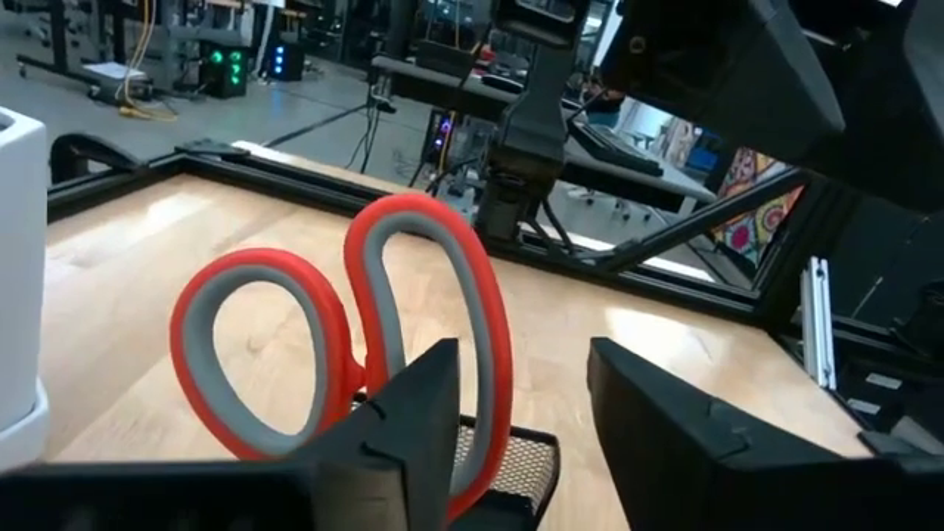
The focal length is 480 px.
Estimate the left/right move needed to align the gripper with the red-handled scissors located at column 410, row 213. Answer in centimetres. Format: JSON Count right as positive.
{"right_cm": -2.4}
